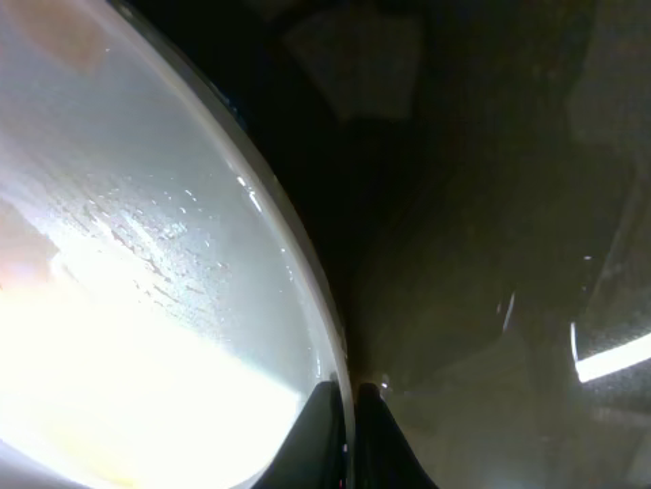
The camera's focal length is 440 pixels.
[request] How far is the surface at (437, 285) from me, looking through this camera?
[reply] The distance between the camera and the surface at (437, 285) comes out to 3 inches.
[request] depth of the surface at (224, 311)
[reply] Measured from the camera, the surface at (224, 311) is 4 inches away.
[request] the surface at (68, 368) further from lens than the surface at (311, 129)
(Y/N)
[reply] Y
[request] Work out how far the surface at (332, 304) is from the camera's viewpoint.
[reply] The depth of the surface at (332, 304) is 4 inches.
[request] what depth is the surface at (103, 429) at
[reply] Measured from the camera, the surface at (103, 429) is 5 inches away.
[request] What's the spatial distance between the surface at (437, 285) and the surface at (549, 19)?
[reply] The surface at (437, 285) and the surface at (549, 19) sit about 2 inches from each other.
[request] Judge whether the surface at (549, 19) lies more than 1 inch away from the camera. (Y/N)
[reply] Y
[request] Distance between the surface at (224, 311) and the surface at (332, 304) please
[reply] distance from the surface at (224, 311) to the surface at (332, 304) is roughly 1 inch
